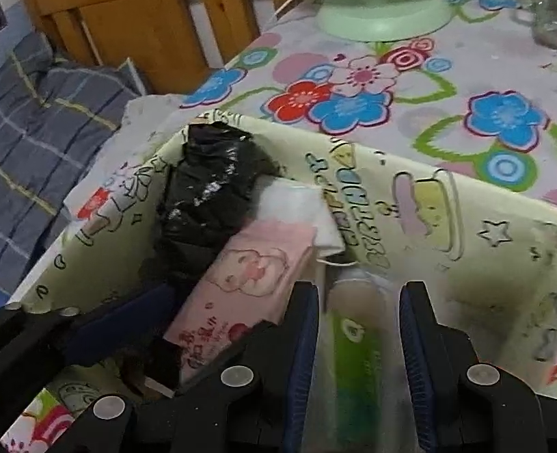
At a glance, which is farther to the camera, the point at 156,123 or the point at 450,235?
the point at 156,123

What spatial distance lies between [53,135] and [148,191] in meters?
0.769

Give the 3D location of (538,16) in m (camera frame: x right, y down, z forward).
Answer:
(0.278, -0.230, 0.355)

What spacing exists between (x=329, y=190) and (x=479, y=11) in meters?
0.428

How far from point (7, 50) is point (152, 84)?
1.841 ft

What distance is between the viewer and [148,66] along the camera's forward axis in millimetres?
932

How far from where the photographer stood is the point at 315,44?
46.3 centimetres

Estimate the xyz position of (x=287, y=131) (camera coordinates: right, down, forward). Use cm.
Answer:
(0.4, -4.5, 19.6)

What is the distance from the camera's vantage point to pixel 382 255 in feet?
0.693

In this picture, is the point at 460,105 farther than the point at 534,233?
Yes

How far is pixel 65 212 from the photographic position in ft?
2.556

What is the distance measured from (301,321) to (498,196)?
0.312ft

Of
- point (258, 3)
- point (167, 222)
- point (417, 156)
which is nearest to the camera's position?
point (167, 222)

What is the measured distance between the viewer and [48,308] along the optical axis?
0.177m

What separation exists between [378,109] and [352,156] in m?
0.198

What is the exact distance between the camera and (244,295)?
0.551 feet

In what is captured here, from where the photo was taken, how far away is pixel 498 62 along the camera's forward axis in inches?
14.33

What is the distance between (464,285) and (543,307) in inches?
2.64

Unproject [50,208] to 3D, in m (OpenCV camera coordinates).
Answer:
(-0.470, -0.026, 0.770)

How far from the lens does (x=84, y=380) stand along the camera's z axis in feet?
0.501

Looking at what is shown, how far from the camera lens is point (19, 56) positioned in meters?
1.001

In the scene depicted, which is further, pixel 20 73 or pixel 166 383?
pixel 20 73

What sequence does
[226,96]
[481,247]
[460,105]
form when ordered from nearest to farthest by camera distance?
1. [481,247]
2. [460,105]
3. [226,96]
